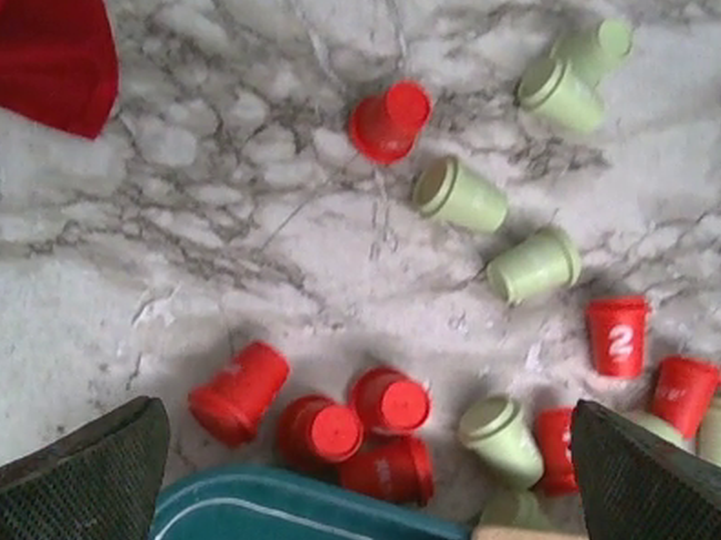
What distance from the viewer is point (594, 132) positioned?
0.436m

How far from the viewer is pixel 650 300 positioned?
0.423 m

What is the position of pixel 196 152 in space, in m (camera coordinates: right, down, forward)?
(-0.081, -0.058, 0.362)

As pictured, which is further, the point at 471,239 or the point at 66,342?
the point at 471,239

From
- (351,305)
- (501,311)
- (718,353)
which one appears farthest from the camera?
(718,353)

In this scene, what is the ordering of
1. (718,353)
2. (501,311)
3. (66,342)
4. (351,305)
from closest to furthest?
(66,342) → (351,305) → (501,311) → (718,353)

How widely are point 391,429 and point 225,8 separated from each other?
233mm

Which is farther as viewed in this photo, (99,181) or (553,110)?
(553,110)

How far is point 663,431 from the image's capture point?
0.366 m

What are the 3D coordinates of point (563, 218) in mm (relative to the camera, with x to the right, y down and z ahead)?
(118, -30, 417)

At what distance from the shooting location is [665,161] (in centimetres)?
44.8

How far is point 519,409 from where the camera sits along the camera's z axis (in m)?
0.347

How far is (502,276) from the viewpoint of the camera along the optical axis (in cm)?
37.2

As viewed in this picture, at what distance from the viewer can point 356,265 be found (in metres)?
0.374

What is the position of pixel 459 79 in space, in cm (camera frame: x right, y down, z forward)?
(5.6, -10.8, 41.6)

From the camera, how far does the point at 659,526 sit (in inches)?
3.89

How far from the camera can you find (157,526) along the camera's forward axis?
30.8 cm

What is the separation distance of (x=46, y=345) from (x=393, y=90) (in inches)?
7.91

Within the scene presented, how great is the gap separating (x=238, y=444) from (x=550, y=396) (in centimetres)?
17.5

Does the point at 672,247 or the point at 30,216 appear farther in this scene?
the point at 672,247

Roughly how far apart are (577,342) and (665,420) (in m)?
0.063

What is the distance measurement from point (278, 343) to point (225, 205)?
0.242ft

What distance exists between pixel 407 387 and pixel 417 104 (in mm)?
138
